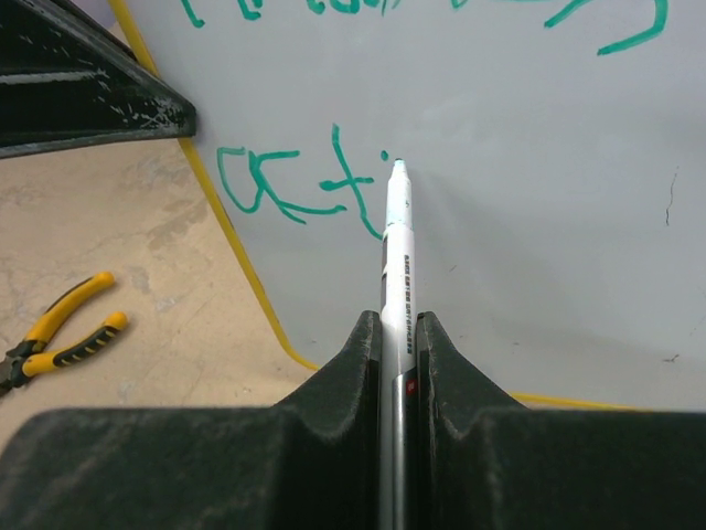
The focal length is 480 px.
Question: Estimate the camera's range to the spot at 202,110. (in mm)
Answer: About 198 mm

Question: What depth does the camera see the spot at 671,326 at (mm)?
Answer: About 194 mm

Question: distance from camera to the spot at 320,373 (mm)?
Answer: About 101 mm

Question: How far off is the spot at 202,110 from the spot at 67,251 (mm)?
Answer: About 329 mm

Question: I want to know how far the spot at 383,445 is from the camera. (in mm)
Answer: About 102 mm

